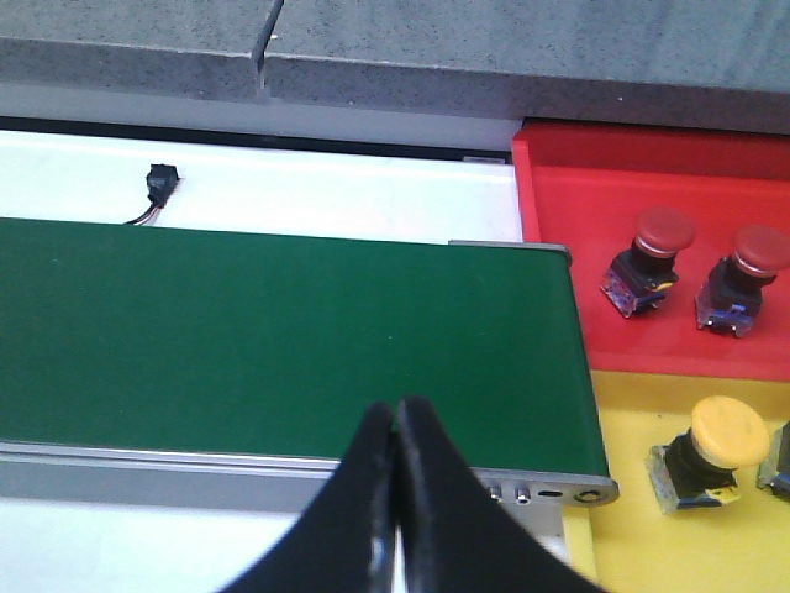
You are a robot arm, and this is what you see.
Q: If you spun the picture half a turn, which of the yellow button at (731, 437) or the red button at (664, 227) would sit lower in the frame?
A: the red button
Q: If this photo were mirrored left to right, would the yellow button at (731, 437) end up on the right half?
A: no
